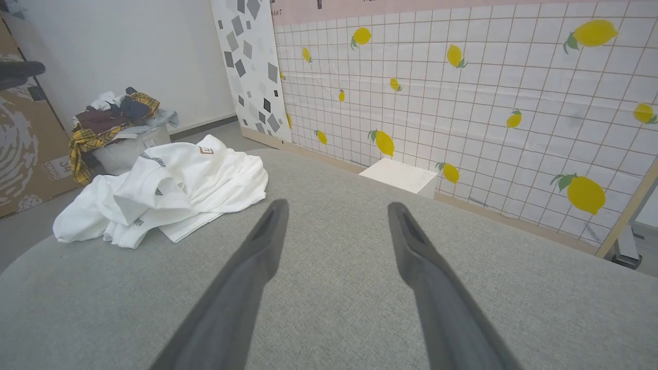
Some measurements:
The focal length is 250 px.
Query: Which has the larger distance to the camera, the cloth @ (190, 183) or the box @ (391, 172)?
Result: box
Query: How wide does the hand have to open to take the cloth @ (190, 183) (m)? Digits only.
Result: 0.115
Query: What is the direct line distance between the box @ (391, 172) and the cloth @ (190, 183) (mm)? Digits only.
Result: 685
